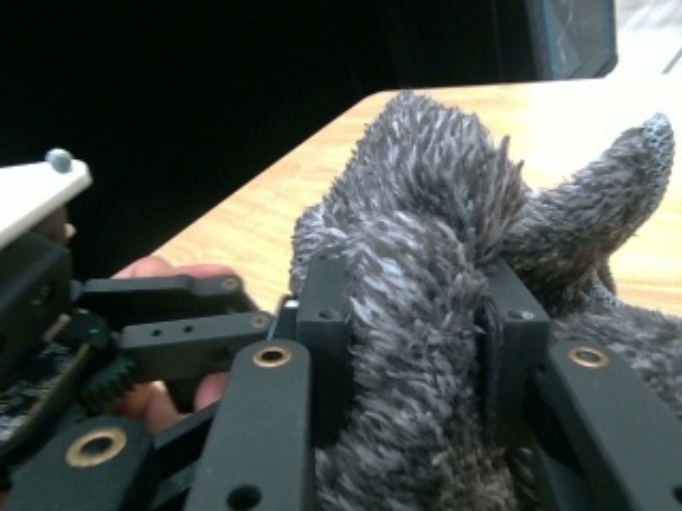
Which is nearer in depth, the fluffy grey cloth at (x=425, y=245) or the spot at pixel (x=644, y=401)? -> The spot at pixel (x=644, y=401).
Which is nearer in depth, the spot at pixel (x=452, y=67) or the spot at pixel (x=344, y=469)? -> The spot at pixel (x=344, y=469).
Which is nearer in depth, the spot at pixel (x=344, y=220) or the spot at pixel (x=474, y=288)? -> The spot at pixel (x=474, y=288).
